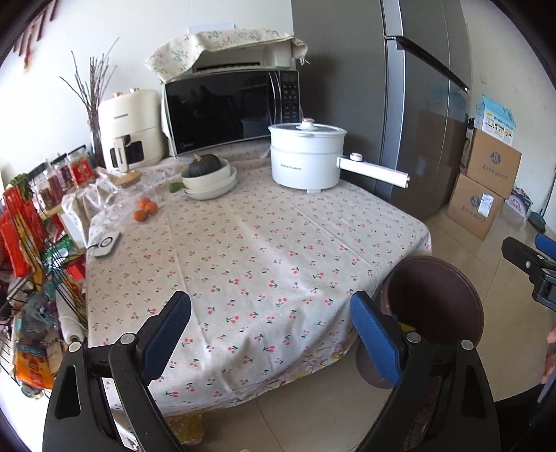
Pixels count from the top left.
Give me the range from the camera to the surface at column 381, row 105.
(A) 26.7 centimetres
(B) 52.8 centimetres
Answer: B
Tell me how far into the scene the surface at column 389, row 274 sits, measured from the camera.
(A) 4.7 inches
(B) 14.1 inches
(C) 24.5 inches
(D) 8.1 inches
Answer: B
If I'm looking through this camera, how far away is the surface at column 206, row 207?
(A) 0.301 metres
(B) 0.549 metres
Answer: B
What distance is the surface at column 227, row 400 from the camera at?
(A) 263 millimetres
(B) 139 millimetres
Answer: A
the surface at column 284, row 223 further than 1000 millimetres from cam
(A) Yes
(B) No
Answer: B
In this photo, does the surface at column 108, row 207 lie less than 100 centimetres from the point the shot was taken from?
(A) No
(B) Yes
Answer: B
